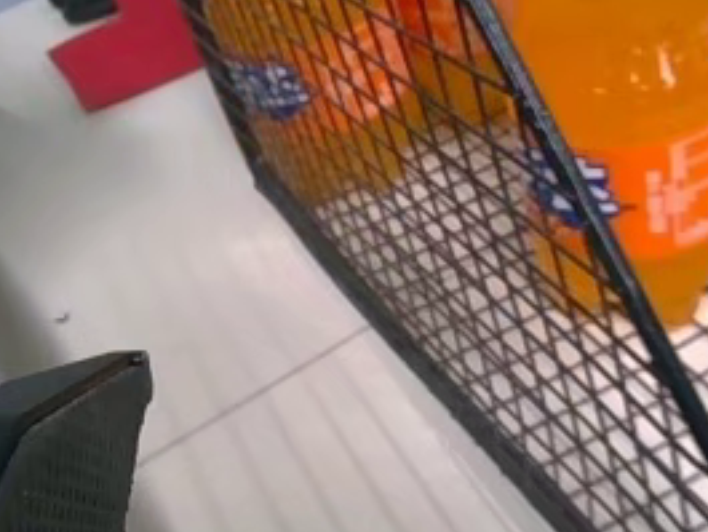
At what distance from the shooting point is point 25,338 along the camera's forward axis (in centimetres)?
35.9

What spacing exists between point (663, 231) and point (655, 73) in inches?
1.64

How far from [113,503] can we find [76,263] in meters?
0.30

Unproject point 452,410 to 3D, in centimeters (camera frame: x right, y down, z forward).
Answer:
(2.6, 3.9, 28.0)

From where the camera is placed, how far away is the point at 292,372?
31.1 cm

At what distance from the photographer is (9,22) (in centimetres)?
57.5

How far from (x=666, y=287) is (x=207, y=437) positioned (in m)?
0.13

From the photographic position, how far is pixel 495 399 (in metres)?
0.27

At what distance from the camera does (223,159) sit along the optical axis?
16.32 inches

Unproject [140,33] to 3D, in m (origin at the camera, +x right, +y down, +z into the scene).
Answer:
(-0.102, -0.111, 0.511)

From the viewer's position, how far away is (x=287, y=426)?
295mm

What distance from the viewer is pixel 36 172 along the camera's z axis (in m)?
0.44

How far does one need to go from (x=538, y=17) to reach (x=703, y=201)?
2.47 inches

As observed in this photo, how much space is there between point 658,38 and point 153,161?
0.794 ft

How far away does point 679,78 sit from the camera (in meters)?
0.24

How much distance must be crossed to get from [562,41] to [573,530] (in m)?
0.11

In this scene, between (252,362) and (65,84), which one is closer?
(252,362)

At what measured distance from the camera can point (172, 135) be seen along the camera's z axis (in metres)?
0.44

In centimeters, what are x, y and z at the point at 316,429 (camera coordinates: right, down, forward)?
(-1.0, 4.5, 29.1)
